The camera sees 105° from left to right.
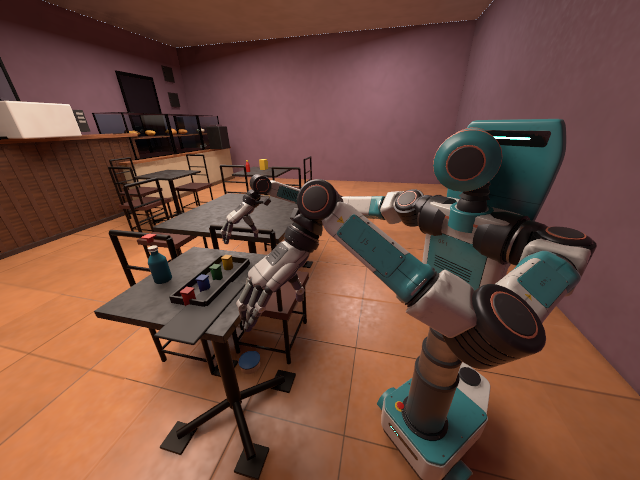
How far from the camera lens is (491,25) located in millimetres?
4042

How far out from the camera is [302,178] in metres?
6.95

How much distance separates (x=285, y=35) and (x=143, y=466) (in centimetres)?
712.2

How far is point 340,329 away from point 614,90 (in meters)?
2.58

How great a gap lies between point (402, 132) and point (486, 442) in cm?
599.5

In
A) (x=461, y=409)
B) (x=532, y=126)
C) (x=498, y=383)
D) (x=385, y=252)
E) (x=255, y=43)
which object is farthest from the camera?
(x=255, y=43)

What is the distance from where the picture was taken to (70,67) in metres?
4.26

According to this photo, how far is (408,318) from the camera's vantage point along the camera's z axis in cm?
197.8

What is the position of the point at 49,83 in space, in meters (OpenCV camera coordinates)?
(-4.390, -2.540, 4.017)

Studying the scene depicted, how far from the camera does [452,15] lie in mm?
4604

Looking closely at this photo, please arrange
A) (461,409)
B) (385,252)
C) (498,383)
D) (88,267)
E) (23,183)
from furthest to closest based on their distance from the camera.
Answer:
(23,183) > (88,267) > (498,383) > (461,409) > (385,252)

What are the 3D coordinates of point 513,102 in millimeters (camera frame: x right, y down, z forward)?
(2430, -1727, 3109)

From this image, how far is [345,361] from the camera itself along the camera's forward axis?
1629 mm

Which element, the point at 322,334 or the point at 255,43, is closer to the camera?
the point at 322,334

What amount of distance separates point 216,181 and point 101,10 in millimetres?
3422

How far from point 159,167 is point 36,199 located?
1.89m

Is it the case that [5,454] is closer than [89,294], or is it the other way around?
[5,454]

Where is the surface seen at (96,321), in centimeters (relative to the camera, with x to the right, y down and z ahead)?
(-179.9, 65.6, 199.2)

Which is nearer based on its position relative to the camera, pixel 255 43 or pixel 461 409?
pixel 461 409

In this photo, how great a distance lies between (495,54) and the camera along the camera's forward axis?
12.408 ft

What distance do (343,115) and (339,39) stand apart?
1499 mm

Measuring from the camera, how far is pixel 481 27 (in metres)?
4.50

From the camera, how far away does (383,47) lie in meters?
5.31
